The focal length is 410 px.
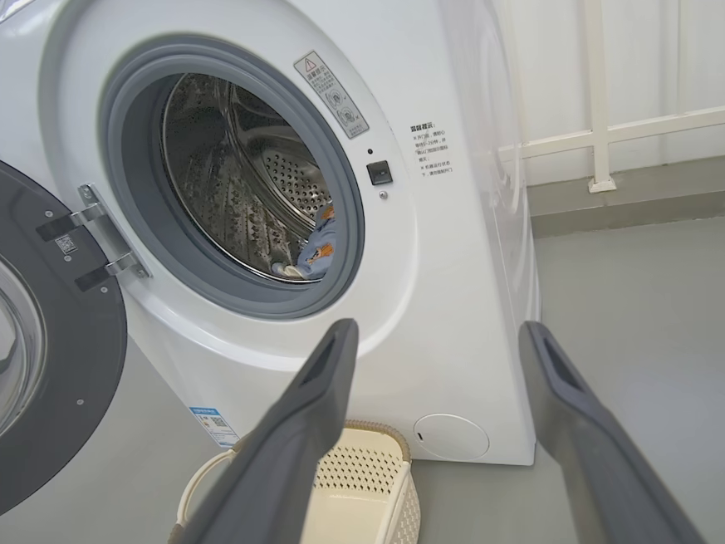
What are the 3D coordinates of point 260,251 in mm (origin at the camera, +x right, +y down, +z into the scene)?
(-158, -33, 676)

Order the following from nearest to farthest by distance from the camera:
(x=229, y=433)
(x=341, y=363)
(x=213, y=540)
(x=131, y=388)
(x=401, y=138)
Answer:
(x=213, y=540) → (x=341, y=363) → (x=401, y=138) → (x=229, y=433) → (x=131, y=388)

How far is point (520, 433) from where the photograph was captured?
0.48 metres

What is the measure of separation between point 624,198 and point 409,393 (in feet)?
2.78

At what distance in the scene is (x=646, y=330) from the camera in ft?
2.18

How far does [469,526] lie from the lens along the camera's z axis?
50.5 centimetres

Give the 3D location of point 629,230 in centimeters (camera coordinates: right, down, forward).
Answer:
(69.8, -10.8, 96.8)

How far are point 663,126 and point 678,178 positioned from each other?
0.502 ft

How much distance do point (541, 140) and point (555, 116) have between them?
0.07 m

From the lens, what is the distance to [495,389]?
45.8cm

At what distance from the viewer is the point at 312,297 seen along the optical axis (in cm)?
51.3

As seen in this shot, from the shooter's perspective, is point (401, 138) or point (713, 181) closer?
point (401, 138)

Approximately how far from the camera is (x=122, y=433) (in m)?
0.96

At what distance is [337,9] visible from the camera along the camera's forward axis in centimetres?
31.3

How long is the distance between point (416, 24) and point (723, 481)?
599mm

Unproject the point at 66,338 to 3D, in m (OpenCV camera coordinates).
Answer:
(-0.348, 0.079, 0.533)

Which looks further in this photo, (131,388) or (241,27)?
(131,388)

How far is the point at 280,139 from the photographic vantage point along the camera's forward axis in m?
0.75

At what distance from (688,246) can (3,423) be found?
1.21 m

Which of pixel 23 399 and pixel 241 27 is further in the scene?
pixel 23 399

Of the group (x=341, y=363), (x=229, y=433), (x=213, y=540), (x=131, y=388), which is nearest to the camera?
(x=213, y=540)

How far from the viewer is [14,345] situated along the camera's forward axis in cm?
49.3

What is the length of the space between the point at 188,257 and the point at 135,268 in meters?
0.08
